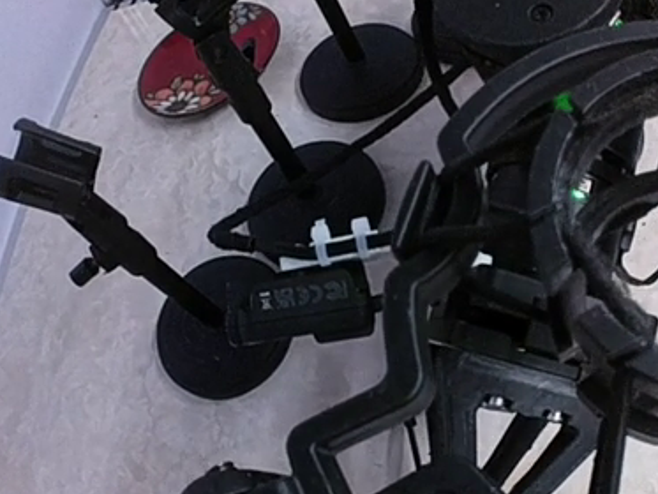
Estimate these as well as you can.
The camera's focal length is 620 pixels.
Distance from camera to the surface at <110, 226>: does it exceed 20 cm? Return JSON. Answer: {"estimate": true}
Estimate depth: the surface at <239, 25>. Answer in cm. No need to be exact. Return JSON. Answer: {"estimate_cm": 63}
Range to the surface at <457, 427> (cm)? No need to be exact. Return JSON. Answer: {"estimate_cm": 19}
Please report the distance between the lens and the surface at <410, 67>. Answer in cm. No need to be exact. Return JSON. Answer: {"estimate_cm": 52}
